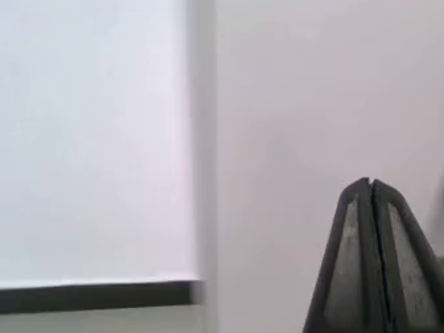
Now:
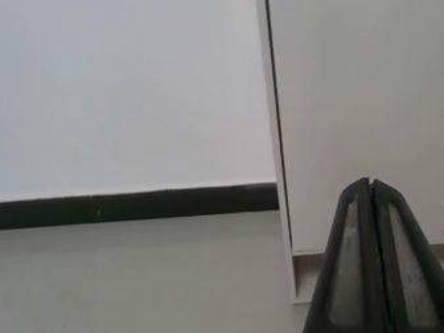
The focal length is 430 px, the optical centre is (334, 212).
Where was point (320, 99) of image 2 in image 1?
[206, 329]
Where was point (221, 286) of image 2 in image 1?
out of view
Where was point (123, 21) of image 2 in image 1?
out of view
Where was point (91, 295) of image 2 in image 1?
out of view
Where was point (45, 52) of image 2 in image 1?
out of view
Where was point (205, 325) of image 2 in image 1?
out of view
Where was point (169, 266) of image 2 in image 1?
out of view
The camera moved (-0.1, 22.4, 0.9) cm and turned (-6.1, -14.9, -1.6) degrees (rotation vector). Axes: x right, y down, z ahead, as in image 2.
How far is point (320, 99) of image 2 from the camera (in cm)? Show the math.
Match in image 1: (206, 329)
Lens distortion: small
With the camera's turn undone = (206, 329) rotated by (6.1, 14.9, 1.6) degrees = (321, 275)
Parallax in y = 275 - 99 = 176 px
Pixels from centre = 275 - 212 = 63 px
Depth = (focal length · move down - pixels from centre · move ahead) / parallax = (430 · 22.4 - 63 · 0.9) / 176 = (9632 - 56.7) / 176 = 9575.3 / 176 = 54.4 cm
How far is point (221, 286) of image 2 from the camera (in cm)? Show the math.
Match in image 1: out of view, so can't triangulate
Depth ≈ 85.5 cm
